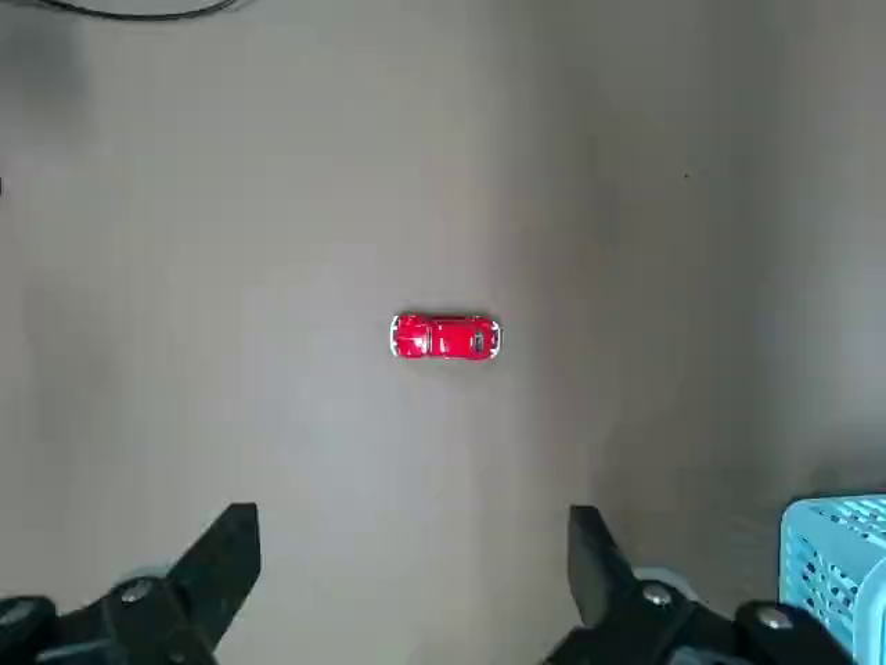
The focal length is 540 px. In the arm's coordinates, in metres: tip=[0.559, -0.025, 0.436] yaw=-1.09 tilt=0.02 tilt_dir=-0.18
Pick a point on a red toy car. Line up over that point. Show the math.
Red toy car: pixel (420, 335)
Going straight down, the gripper lands at: (439, 345)
Gap right in the picture ≈ -0.021 m
Gap up in the picture ≈ 0.010 m
Picture right, in the arm's axes = (cos(yaw), sin(yaw)) = (cos(-1.09), sin(-1.09)) = (0.462, -0.887)
Picture up, in the arm's axes = (-sin(yaw), cos(yaw)) = (0.887, 0.462)
Move = gap right · picture right + gap up · picture up = -0.021 · (0.462, -0.887) + 0.010 · (0.887, 0.462) = (-0.001, 0.023) m
Target = tip + move = (0.559, -0.025) + (-0.001, 0.023) = (0.558, -0.002) m
Length of the move = √((-0.001)² + 0.023²) = 0.023 m
Lined up already (within 0.02 m)? 0.023 ≥ 0.02, so no
